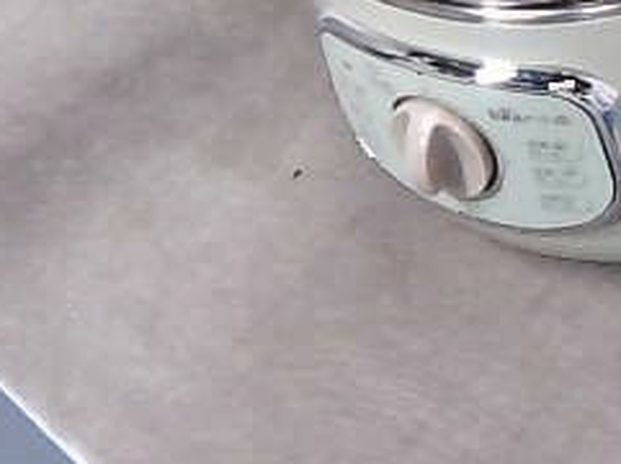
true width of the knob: 3.7 cm
